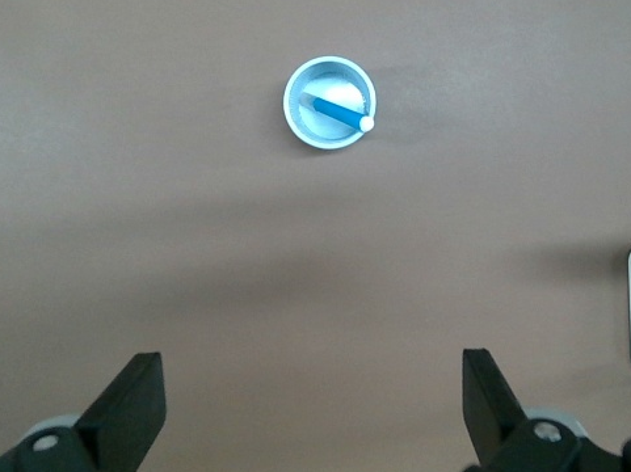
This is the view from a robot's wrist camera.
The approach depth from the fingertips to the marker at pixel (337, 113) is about 36.2 centimetres.
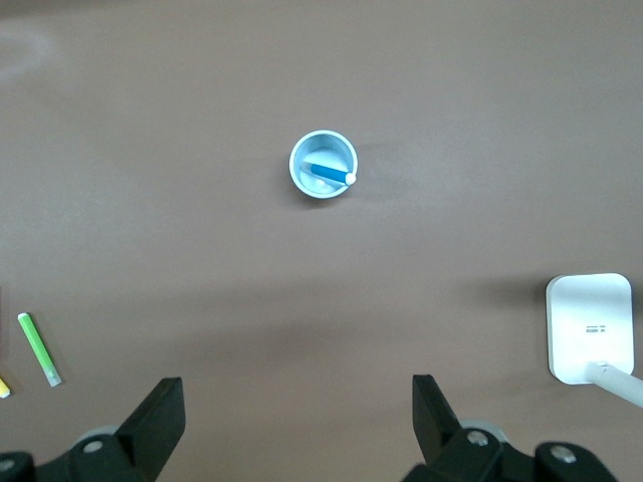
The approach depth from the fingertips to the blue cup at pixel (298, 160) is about 41.8 centimetres.
